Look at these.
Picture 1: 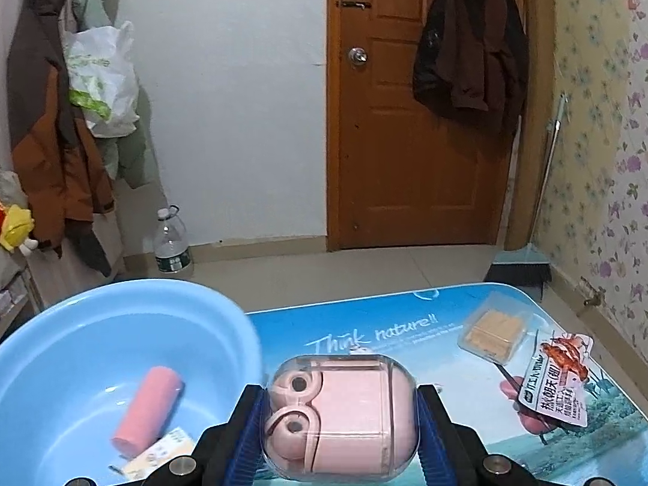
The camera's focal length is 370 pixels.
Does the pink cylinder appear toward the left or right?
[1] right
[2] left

2

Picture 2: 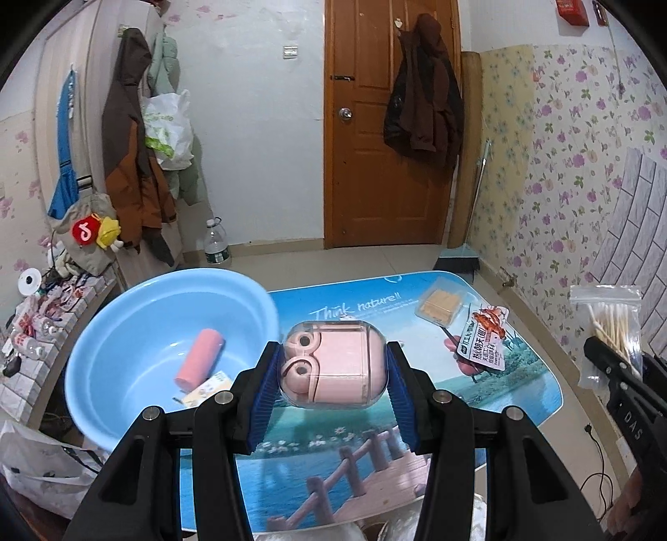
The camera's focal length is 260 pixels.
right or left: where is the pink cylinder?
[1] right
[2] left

2

